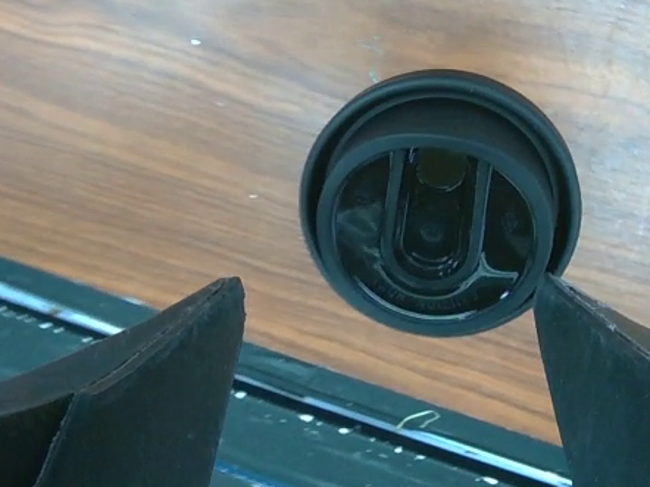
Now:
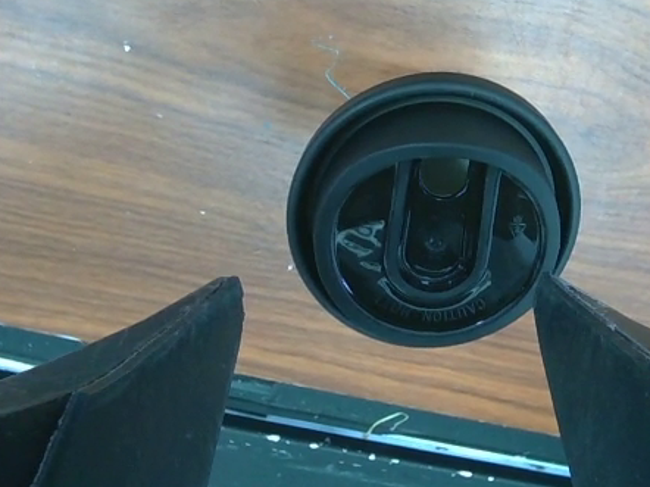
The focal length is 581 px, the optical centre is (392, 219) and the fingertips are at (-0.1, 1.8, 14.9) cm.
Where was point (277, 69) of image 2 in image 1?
[325, 66]
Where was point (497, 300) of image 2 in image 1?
[491, 294]
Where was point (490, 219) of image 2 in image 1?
[482, 213]
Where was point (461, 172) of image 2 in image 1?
[457, 165]
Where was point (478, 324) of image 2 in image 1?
[470, 315]
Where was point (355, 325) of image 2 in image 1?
[353, 305]
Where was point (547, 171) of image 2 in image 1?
[550, 171]
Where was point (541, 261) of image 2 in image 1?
[533, 258]
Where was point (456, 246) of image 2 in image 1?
[452, 237]
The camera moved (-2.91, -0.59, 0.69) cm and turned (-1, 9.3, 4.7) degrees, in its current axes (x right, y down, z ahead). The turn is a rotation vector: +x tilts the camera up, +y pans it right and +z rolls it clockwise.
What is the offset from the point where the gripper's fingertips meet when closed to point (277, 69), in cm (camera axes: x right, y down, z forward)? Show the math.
In image 1: (325, 66)
Lens distortion: small
With the camera's turn undone = (325, 66) rotated by (1, -9.3, -4.7) degrees = (213, 60)
Parallax in x = 213 - 277 = -64 px
Pixels from centre = 213 - 392 = -179 px
Depth = (focal length * move right - pixels from centre * move ahead) / parallax = (581 * (-2.91) - (-179) * 0.69) / (-64) = (-1690.71 - (-123.51)) / (-64) = -1567.2 / (-64) = 24.5 cm
Right of the camera = (x - centre x) * depth / focal length = (277 - 392) * 24.5 / 581 = -4.8 cm
Down from the camera = (y - centre y) * depth / focal length = (69 - 219) * 24.5 / 581 = -6.3 cm
Offset = (right, down, depth) - fingertips = (-4.8, -6.3, 24.5) - (-0.1, 1.8, 14.9) = (-4.7, -8.1, 9.6) cm
Between the fingers? no
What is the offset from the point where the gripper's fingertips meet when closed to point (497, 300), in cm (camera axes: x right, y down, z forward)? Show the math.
In image 1: (491, 294)
Lens distortion: small
With the camera's turn undone = (491, 294) rotated by (1, -9.3, -4.7) degrees = (401, 278)
Parallax in x = 401 - 497 = -96 px
Pixels from centre = 401 - 392 = 9 px
Depth = (focal length * move right - pixels from centre * move ahead) / parallax = (581 * (-2.91) - 9 * 0.69) / (-96) = (-1690.71 - 6.21) / (-96) = -1696.92 / (-96) = 17.7 cm
Right of the camera = (x - centre x) * depth / focal length = (497 - 392) * 17.7 / 581 = 3.2 cm
Down from the camera = (y - centre y) * depth / focal length = (300 - 219) * 17.7 / 581 = 2.5 cm
Offset = (right, down, depth) - fingertips = (3.2, 2.5, 17.7) - (-0.1, 1.8, 14.9) = (3.3, 0.7, 2.8) cm
Between the fingers? no
